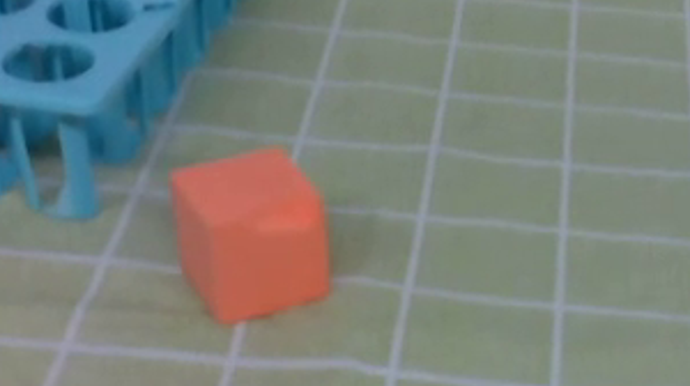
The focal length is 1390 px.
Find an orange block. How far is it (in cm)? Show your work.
Position in the image: (249, 212)
Endpoints: (234, 156), (270, 313)
Size in pixels = √((270 - 234)² + (313 - 156)²) = 161 px
Real size ≈ 5.0 cm
Distance = focal length × real size / size in pixels = 1390 × 5.0 / 161 = 43.2 cm
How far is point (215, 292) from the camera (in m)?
0.421
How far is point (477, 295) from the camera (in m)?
0.449
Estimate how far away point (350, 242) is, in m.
0.464
